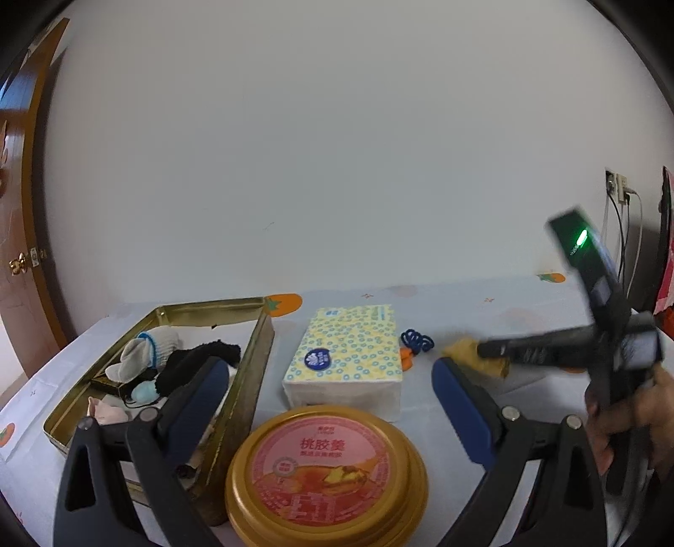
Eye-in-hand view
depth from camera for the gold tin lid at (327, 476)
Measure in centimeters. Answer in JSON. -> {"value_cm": 10.4}
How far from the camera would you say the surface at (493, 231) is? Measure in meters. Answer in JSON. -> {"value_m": 0.411}
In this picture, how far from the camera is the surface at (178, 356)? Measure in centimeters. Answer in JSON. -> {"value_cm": 24.0}
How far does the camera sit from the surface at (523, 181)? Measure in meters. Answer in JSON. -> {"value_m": 0.364}
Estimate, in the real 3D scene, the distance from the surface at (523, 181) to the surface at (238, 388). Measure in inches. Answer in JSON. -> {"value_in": 21.8}
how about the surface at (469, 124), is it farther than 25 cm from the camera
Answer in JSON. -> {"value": true}
